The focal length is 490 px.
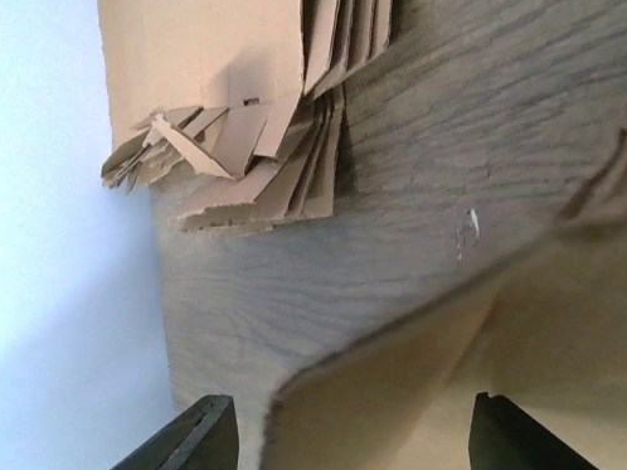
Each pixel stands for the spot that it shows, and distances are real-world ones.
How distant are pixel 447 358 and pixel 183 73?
35.1 cm

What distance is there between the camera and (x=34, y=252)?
24.29 inches

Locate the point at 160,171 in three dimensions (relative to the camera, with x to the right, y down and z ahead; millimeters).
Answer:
(-148, -61, 489)

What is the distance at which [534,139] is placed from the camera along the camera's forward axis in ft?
0.585

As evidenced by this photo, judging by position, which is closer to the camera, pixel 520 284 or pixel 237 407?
pixel 520 284

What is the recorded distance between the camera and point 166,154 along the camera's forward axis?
429 mm

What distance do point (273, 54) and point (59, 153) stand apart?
453 mm

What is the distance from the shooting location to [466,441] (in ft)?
0.691

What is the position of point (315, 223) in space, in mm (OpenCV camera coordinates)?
(2, -7, 312)

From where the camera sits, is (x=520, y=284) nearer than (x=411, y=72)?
Yes

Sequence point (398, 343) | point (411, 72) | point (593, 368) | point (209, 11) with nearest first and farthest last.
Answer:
point (593, 368), point (411, 72), point (398, 343), point (209, 11)

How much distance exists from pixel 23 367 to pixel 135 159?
0.309 metres

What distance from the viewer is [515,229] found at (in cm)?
18.8

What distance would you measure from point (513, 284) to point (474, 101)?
0.252ft

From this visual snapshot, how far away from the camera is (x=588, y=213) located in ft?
0.532

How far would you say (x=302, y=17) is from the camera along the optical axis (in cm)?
25.1

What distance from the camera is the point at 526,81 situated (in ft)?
0.588

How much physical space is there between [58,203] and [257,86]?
1.385ft

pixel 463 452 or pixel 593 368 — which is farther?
pixel 463 452

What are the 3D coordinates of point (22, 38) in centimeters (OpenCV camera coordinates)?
(-35.8, -24.2, 63.1)

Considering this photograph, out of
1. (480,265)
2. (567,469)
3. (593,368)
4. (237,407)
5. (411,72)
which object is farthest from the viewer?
(237,407)

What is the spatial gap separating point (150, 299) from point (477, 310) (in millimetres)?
564

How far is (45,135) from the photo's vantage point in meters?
0.636
